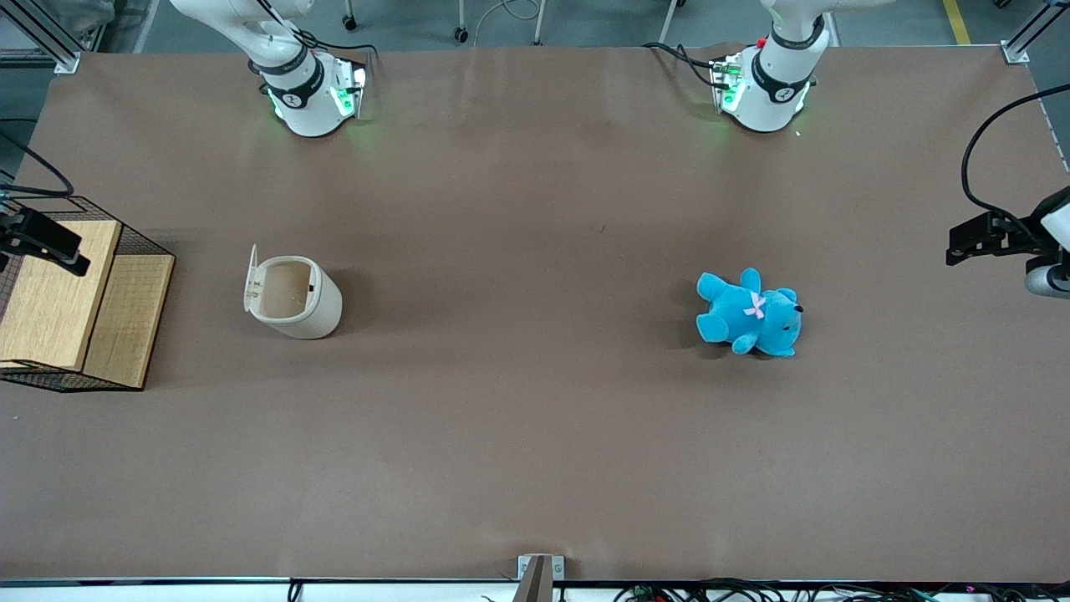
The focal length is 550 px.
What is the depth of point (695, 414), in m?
1.051
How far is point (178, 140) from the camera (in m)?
1.302
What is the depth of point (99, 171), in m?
1.267
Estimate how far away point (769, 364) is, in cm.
108.4
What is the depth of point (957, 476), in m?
1.000
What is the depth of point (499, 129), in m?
1.283
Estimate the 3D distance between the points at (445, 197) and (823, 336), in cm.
84.3
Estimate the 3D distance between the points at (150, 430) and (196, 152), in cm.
63.8
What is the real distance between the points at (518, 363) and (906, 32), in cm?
249.9
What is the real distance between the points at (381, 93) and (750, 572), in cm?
128.4
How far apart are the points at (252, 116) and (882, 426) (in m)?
1.519
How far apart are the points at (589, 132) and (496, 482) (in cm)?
79.4
